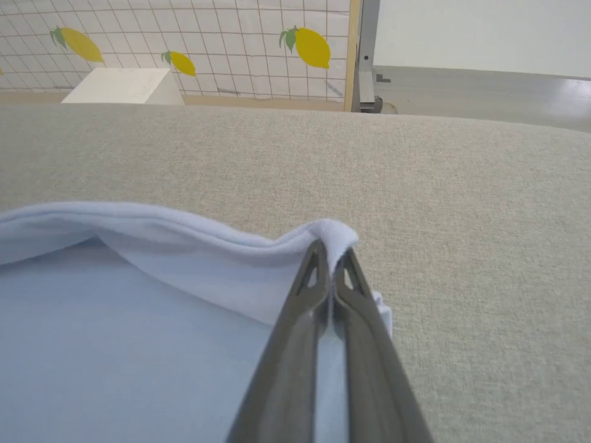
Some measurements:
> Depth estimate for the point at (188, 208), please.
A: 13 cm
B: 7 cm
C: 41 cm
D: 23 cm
D: 23 cm
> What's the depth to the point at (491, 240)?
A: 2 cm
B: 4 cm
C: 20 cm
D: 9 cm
C: 20 cm
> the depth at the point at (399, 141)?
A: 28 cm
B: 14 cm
A: 28 cm
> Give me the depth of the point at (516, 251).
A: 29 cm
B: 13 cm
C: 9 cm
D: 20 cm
D: 20 cm
